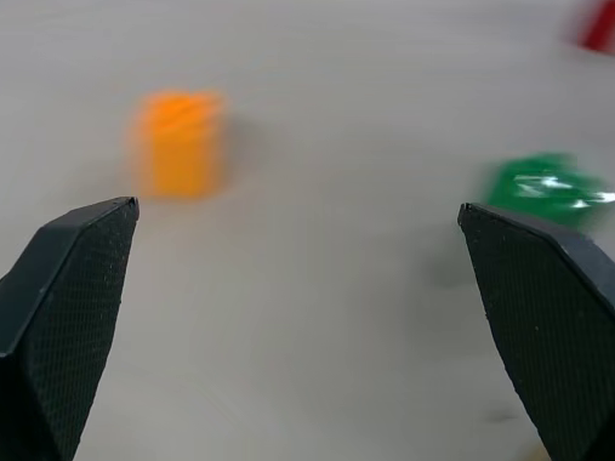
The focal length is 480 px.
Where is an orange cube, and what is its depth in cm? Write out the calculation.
Location: (176, 148)
Edges: (175, 92), (175, 197)
Span in pixels = 197 - 92 = 105 px
Physical span ≈ 4.7 cm
Depth = focal length × physical span / span in pixels = 480 × 4.7 / 105 = 21.5 cm
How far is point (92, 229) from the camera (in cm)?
7.7
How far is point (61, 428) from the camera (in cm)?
6.5
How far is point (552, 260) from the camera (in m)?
0.07
